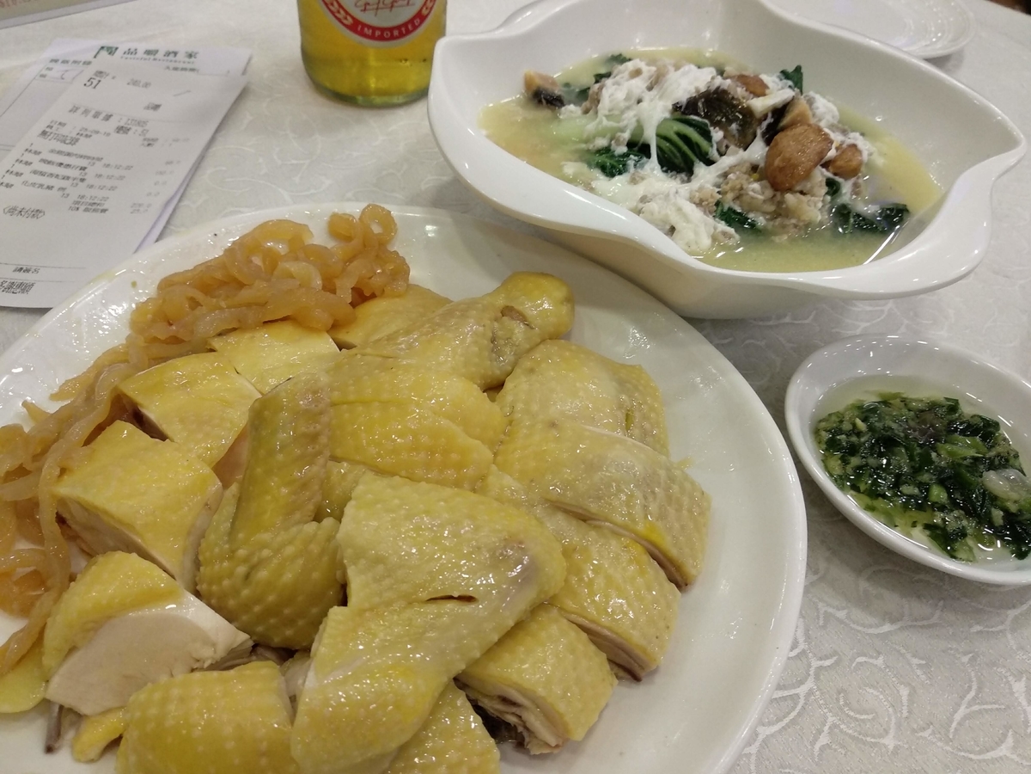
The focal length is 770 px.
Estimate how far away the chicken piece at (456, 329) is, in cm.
25.7
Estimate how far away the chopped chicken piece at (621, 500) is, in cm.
21.6
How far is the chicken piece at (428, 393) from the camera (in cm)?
22.3
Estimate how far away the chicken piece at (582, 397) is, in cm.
23.7
